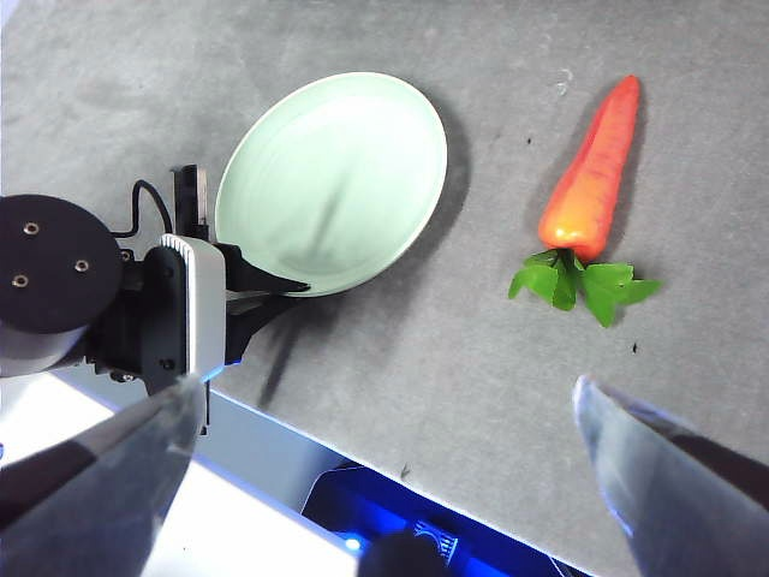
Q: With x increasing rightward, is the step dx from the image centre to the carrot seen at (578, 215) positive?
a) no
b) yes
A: b
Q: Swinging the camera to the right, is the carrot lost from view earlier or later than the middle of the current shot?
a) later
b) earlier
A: a
